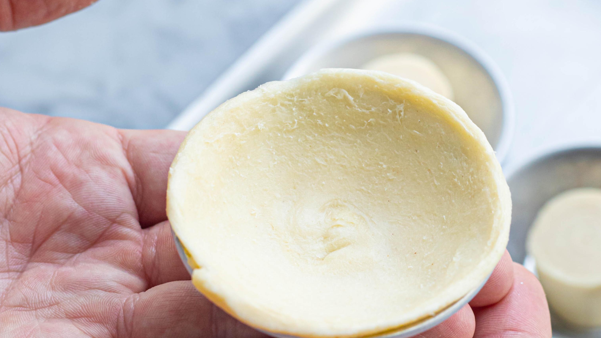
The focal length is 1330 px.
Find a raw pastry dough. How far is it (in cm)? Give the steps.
Pixel: (338, 206)
Edge pixels: (167, 206), (509, 203)
Span in the image = √((509 − 167)² + (206 − 203)²) = 342 px
Actual span ≈ 7.8 cm
Distance = focal length × actual span / span in the image = 1330 × 7.8 / 342 = 30.3 cm
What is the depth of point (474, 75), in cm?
45.3
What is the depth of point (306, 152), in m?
0.314
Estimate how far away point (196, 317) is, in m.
0.312
